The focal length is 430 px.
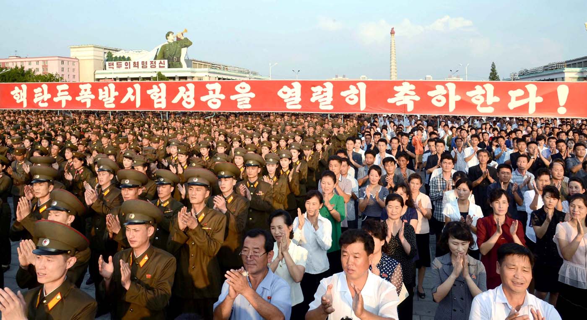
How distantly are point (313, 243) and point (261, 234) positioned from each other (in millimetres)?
1132

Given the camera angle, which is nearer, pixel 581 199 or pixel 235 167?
pixel 581 199

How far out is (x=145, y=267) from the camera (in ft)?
10.5

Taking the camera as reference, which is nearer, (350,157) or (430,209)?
(430,209)

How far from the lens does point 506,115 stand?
12.6 metres

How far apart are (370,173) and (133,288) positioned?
3504 millimetres

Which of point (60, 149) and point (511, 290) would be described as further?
point (60, 149)

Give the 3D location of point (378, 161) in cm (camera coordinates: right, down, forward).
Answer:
(162, 2, 815)

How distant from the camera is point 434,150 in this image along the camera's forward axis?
28.9 feet

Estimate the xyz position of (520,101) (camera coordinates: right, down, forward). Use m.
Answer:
(6.58, -1.69, 12.40)

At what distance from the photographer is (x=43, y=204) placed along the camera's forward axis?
4.88m

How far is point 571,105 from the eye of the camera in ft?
39.7

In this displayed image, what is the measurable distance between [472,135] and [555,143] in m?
1.74

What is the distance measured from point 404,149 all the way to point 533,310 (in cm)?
816

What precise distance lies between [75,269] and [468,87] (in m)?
12.0

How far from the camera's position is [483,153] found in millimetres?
6789

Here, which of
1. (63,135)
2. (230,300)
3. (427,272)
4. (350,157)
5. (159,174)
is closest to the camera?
(230,300)

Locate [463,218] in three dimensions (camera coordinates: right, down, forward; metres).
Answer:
(1.90, 0.65, 4.79)

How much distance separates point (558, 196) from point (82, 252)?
4.50 m

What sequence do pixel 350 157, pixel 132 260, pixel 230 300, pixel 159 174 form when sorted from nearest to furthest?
1. pixel 230 300
2. pixel 132 260
3. pixel 159 174
4. pixel 350 157

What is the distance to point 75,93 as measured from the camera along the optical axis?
1777 centimetres

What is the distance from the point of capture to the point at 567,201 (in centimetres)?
521

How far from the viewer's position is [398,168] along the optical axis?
6.80 meters
